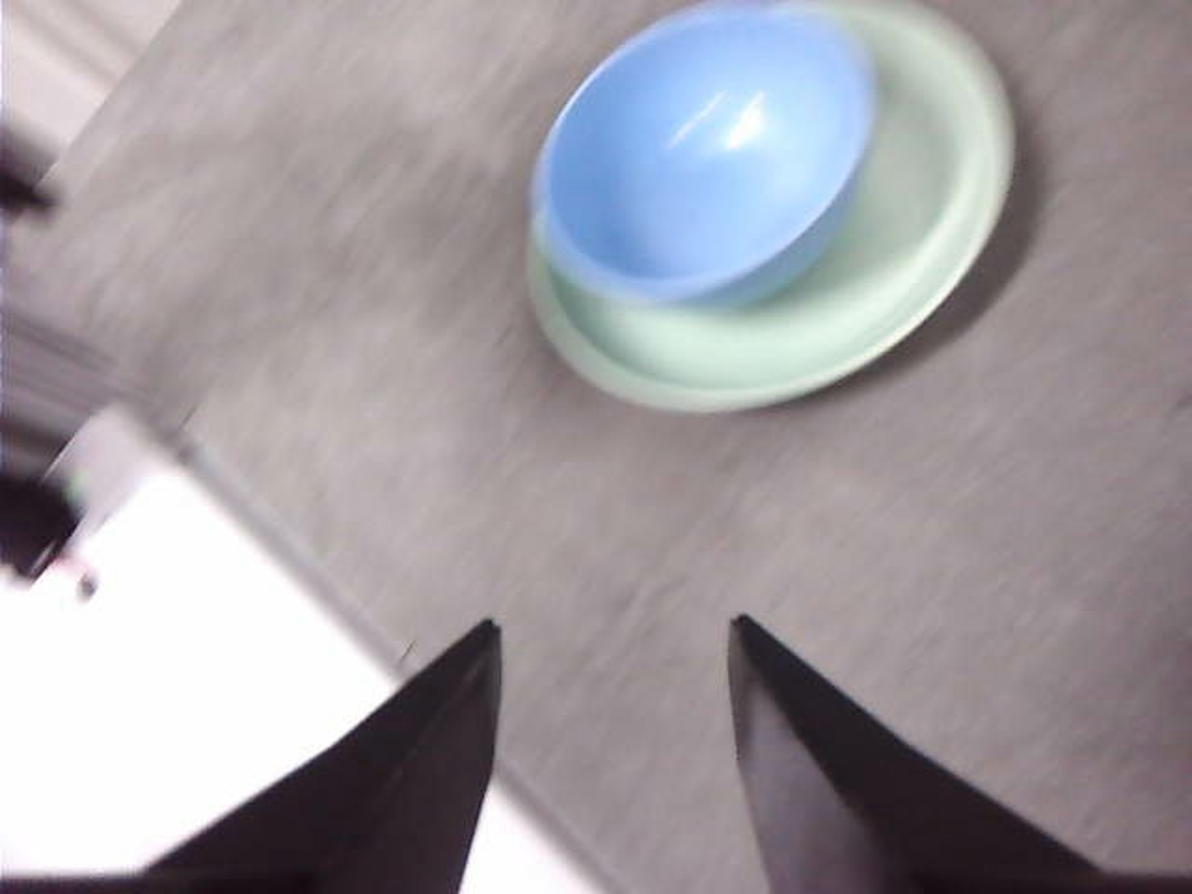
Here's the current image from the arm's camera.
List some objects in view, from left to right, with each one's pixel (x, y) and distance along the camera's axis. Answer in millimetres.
blue bowl: [714, 155]; 390 mm
light green plate: [934, 181]; 339 mm

